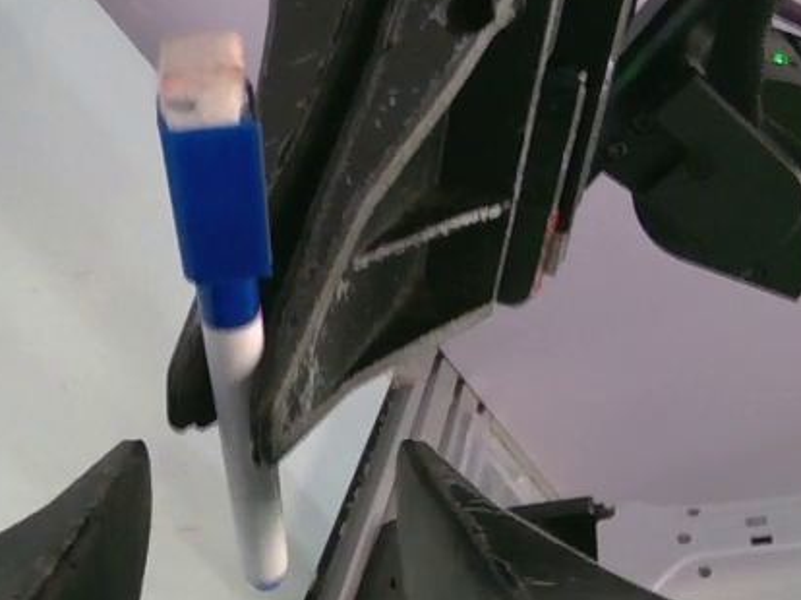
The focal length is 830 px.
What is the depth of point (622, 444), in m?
0.704
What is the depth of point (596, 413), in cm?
69.5
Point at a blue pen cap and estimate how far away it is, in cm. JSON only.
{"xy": [215, 155], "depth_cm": 10.0}
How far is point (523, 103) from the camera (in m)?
0.158
